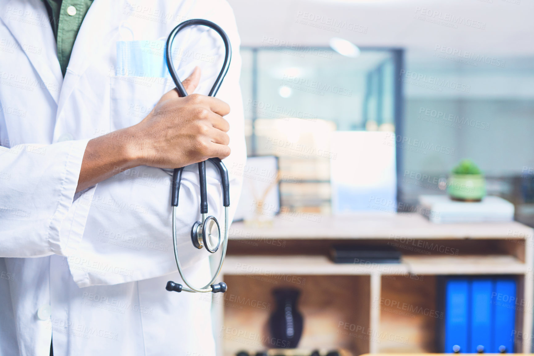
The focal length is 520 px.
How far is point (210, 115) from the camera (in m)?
0.996
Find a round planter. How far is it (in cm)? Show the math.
Location: (466, 187)
Endpoints: (447, 186), (485, 187)
Size in the image = √((485 - 447)² + (187 - 186)²) = 38 px
Actual size ≈ 13.8 cm
Distance = focal length × actual size / size in the image = 520 × 13.8 / 38 = 188.8 cm
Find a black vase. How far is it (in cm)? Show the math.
Location: (285, 320)
Endpoints: (285, 348), (286, 288)
Size in the image = √((286 - 285)² + (348 - 288)²) = 60 px
Actual size ≈ 21.1 cm
Distance = focal length × actual size / size in the image = 520 × 21.1 / 60 = 182.9 cm
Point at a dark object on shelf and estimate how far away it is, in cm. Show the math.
Location: (364, 254)
Endpoints: (330, 253), (401, 255)
Size in the image = √((401 - 330)² + (255 - 253)²) = 71 px
Actual size ≈ 23.7 cm
Distance = focal length × actual size / size in the image = 520 × 23.7 / 71 = 173.6 cm
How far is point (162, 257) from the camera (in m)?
1.050
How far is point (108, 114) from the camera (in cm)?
107.3
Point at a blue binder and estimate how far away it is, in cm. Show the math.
Location: (456, 315)
Endpoints: (452, 352), (458, 279)
Size in the image = √((458 - 452)² + (352 - 279)²) = 73 px
Actual size ≈ 24.3 cm
Distance = focal length × actual size / size in the image = 520 × 24.3 / 73 = 173.1 cm
